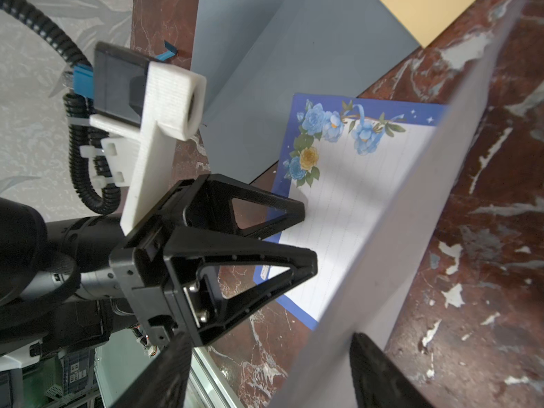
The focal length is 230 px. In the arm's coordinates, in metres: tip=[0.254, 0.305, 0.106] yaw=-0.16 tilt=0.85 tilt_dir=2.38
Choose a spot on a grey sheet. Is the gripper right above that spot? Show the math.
Grey sheet: pixel (328, 45)
Going straight down, the gripper lands at: (363, 285)
Error right in the image ≈ -0.025 m
Error up in the image ≈ 0.163 m
Image right, in the arm's axes = (cos(yaw), sin(yaw)) = (cos(-0.16), sin(-0.16)) = (0.987, -0.159)
Image up, in the arm's axes = (-sin(yaw), cos(yaw)) = (0.159, 0.987)
Move = error right × image right + error up × image up = -0.025 × (0.987, -0.159) + 0.163 × (0.159, 0.987) = (0.001, 0.165) m
New position = tip + move = (0.254, 0.305) + (0.001, 0.165) = (0.255, 0.470) m
Length of the move = √(0.001² + 0.165²) = 0.165 m
Lined up (within 0.02 m)? 0.165 ≥ 0.02, so no
